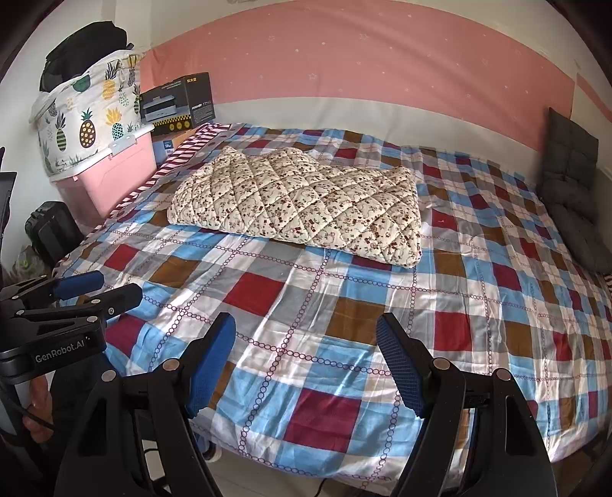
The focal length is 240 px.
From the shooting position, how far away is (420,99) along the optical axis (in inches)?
26.04

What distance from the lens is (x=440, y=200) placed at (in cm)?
55.8

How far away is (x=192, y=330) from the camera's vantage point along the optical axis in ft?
0.963

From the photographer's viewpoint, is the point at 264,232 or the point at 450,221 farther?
the point at 450,221

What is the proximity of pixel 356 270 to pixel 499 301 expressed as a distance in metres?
0.295

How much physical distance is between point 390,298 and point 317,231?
0.156 metres

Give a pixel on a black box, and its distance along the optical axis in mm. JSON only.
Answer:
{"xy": [179, 103], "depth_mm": 769}

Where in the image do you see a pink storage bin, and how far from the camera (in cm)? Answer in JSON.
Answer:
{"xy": [111, 172], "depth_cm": 58.7}

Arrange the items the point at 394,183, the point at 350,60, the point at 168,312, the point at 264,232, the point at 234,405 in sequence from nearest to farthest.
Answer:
1. the point at 234,405
2. the point at 168,312
3. the point at 264,232
4. the point at 394,183
5. the point at 350,60

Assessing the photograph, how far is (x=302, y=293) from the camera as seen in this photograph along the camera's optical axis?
352 millimetres

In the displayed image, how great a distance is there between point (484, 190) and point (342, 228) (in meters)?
0.639

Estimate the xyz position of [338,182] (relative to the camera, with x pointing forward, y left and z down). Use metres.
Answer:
(0.427, -0.066, -0.141)

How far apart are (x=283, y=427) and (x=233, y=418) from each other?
58 millimetres

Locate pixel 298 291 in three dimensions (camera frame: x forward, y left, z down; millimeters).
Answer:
(355, 9, 52)

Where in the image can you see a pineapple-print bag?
[88,111]

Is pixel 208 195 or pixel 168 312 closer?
pixel 168 312

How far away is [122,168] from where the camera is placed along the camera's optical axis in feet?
2.085

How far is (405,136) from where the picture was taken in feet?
2.584

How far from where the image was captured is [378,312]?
1.073 ft

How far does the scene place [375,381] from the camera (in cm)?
25.0
